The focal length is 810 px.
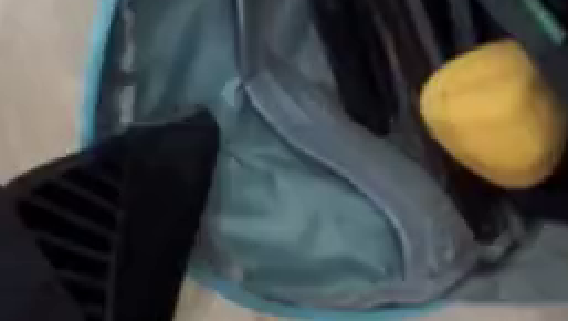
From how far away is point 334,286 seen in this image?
0.670 feet

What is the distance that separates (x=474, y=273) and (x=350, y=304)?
0.135ft

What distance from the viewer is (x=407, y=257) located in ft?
0.707

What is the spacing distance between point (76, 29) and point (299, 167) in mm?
111

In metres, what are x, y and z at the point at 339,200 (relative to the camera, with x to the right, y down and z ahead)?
(0.015, 0.010, 0.214)

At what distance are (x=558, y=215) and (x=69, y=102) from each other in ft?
0.579

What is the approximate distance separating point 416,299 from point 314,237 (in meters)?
0.032

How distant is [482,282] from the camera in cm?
22.4

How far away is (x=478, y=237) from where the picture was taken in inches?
8.86

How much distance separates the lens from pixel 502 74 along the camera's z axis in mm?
208

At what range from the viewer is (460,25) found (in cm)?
21.2

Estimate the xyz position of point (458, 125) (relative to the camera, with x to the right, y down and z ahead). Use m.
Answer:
(0.046, -0.009, 0.210)

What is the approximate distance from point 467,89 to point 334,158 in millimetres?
40

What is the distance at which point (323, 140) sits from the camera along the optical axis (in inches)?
8.68

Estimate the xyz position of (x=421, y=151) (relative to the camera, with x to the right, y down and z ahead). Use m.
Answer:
(0.038, -0.002, 0.223)

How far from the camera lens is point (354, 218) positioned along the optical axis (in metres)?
0.214

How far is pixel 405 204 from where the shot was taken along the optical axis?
0.710 ft
